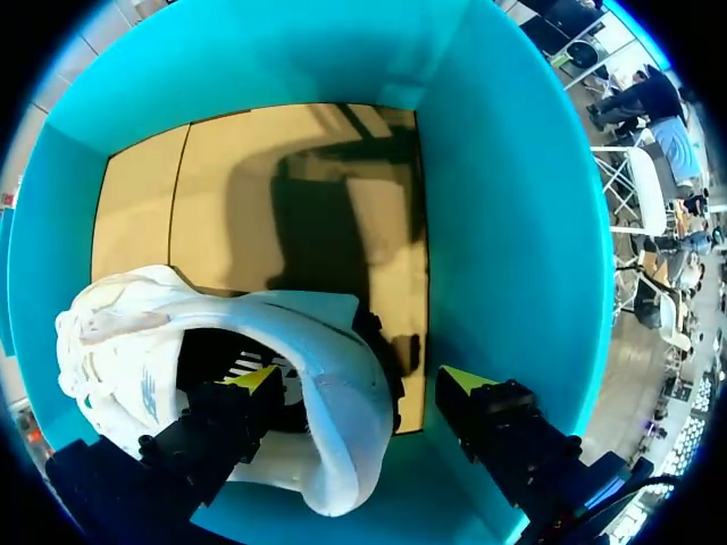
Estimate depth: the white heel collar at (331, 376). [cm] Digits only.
7

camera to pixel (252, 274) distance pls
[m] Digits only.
0.16

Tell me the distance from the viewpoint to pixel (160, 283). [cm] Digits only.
13

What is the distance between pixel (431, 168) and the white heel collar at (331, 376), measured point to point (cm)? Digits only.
15

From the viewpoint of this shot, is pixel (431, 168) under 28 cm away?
Yes

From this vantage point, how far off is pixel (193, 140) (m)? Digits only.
0.15

